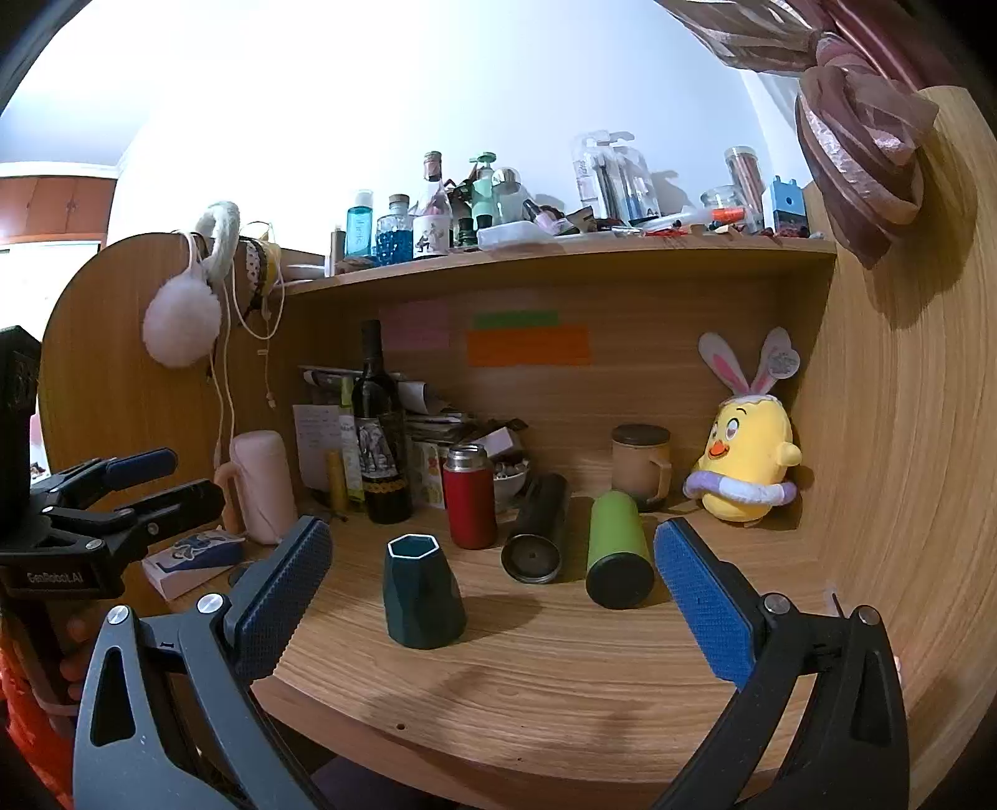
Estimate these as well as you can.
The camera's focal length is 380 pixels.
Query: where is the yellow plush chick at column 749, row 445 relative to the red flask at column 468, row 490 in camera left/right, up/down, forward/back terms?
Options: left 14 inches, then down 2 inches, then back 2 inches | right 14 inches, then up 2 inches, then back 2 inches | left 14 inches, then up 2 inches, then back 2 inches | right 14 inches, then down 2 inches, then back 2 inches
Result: right 14 inches, then up 2 inches, then back 2 inches
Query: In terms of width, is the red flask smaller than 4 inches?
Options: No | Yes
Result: Yes
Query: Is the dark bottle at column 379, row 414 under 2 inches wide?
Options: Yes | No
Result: No
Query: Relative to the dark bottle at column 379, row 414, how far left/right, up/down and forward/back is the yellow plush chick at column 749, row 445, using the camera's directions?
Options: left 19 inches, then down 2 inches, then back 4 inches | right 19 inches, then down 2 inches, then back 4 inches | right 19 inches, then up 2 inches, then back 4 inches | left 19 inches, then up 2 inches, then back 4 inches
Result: right 19 inches, then down 2 inches, then back 4 inches
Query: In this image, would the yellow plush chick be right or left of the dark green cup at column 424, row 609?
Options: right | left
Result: right
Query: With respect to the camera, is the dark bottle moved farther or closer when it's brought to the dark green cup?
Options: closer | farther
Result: closer
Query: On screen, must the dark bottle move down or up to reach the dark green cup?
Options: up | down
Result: down
